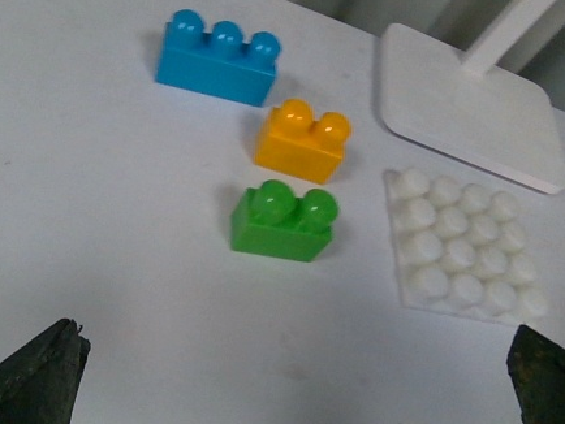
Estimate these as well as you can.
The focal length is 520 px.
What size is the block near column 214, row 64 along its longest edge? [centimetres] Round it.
9

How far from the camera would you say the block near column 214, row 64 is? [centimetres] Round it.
42

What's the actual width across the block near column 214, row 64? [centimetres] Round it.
6

